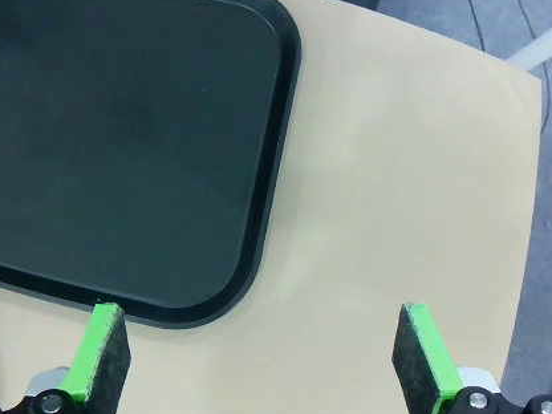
<question>How far off is the surface at 158,20 from the surface at 466,15? Report lengths in centimetres.</question>
<answer>132.7</answer>
<question>Which is further into the scene, the surface at 44,274 or the surface at 532,377?</question>
<answer>surface at 532,377</answer>
<question>State how much farther from the camera the surface at 466,15 is than the surface at 284,47. Report lengths in centimetres.</question>
<answer>101.3</answer>
<question>Does the surface at 158,20 or the surface at 547,378 sit farther from the camera?</question>
<answer>surface at 547,378</answer>
<question>distance from camera to the surface at 108,118? Report lengths in centimetres.</question>
<answer>33.9</answer>
